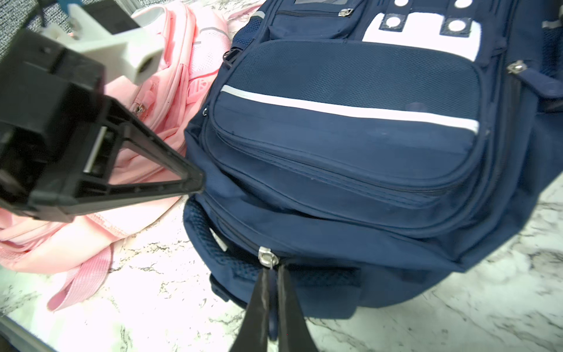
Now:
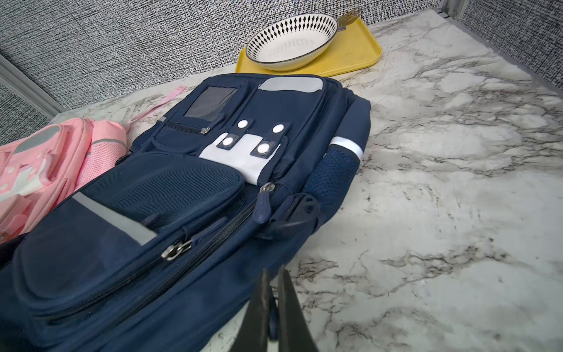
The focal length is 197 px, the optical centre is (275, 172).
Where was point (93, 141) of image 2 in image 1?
[200, 29]
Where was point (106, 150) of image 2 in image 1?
[216, 39]
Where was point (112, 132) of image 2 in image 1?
[217, 22]
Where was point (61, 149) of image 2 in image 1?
[168, 34]
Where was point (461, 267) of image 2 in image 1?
out of view
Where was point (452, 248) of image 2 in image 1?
out of view
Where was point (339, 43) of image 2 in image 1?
out of view
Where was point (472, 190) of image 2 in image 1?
out of view
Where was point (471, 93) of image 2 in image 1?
out of view
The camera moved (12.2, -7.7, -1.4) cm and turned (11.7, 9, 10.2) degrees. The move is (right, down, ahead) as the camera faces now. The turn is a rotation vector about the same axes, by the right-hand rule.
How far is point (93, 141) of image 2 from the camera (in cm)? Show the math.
Match in image 1: (200, 29)
Lens distortion: small, but non-square pixels can throw off triangulation
Depth by eye ≈ 37.3 cm
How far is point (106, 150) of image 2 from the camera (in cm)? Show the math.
Match in image 1: (216, 39)
Lens distortion: small, but non-square pixels can throw off triangulation
Depth by eye ≈ 35.8 cm
